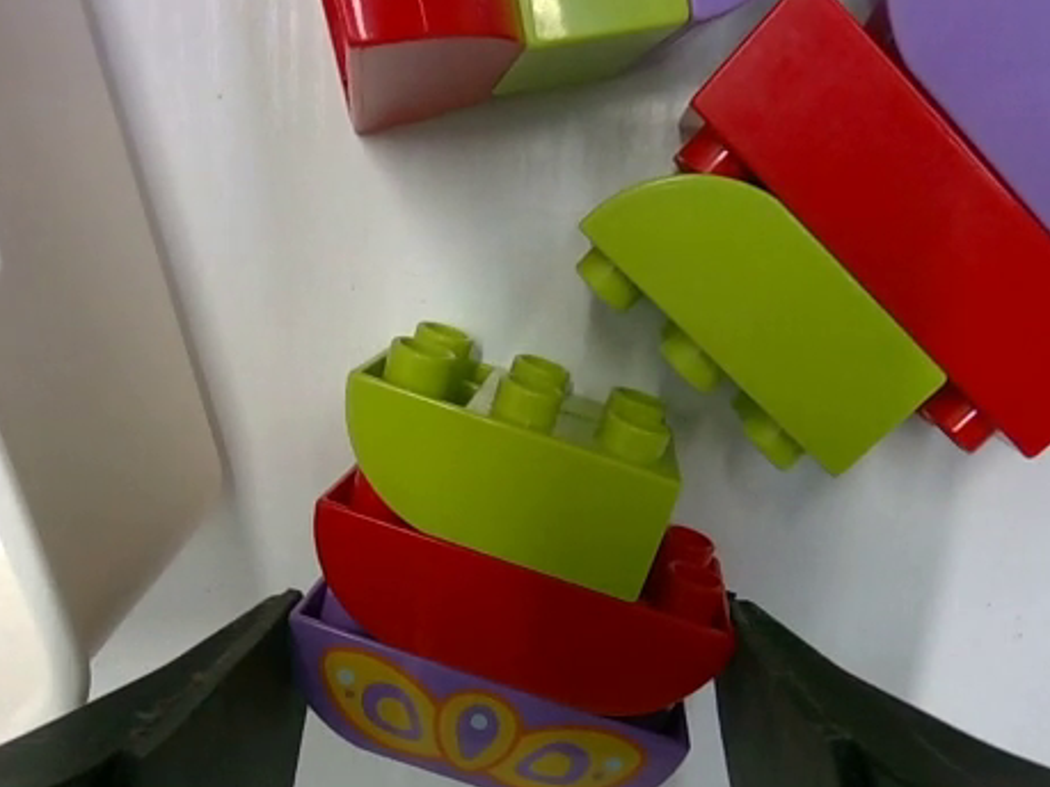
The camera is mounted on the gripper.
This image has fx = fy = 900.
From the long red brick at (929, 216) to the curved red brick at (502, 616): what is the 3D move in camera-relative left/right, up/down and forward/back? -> left: 0.052 metres, then down: 0.050 metres, then forward: 0.021 metres
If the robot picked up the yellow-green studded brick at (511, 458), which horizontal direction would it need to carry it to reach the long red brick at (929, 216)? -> right
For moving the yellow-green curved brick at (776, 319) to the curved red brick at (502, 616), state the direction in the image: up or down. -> down
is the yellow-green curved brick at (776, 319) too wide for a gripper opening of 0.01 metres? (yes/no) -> yes
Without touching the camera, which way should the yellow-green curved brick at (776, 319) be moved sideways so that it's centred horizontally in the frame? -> left
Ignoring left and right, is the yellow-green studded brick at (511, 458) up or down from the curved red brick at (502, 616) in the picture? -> up
